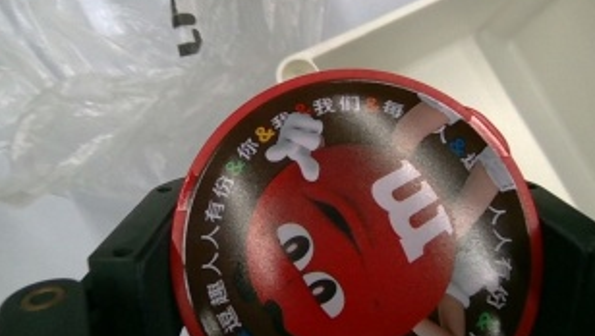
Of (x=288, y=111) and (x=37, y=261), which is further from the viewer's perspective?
(x=37, y=261)

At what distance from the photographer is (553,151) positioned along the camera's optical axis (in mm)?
281

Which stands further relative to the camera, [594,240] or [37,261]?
[37,261]

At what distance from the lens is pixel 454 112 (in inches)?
2.93

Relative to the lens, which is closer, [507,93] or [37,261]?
[37,261]

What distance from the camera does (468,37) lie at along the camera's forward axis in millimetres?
284

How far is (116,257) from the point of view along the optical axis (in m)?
0.067

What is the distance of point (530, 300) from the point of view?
7.2 cm

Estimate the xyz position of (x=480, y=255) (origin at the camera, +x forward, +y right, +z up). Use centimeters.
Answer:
(7.4, 3.3, -1.6)

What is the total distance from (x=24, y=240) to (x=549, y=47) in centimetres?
33.2

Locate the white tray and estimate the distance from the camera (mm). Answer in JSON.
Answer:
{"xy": [563, 66], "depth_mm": 264}

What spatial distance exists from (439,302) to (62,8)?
268 millimetres

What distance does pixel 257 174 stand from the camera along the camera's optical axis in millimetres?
77

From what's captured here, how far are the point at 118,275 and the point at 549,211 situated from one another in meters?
0.077

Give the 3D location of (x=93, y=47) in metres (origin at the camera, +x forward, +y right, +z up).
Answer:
(0.249, -0.120, 0.071)

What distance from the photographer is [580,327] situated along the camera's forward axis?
0.067 metres

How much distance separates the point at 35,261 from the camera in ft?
0.742

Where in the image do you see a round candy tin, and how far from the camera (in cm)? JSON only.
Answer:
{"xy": [356, 238], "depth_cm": 7.6}

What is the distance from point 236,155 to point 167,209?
0.73 inches
